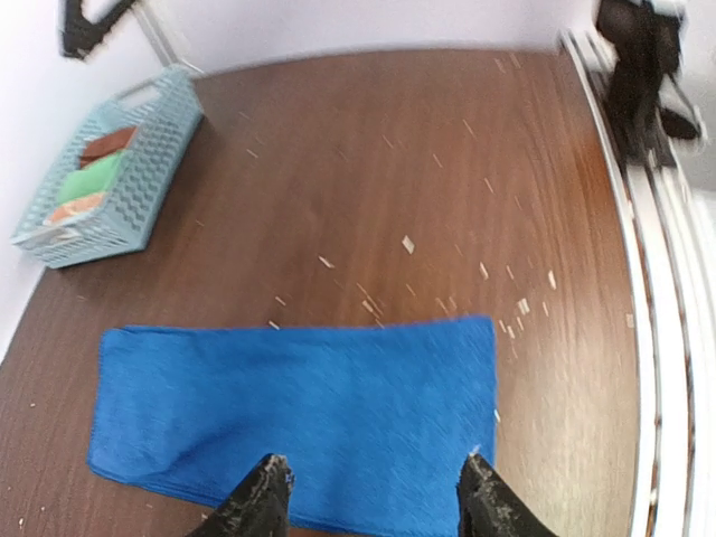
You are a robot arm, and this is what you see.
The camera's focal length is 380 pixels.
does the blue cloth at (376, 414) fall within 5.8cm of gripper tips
no
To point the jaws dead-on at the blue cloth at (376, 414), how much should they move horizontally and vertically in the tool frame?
0.4cm right / 8.7cm down
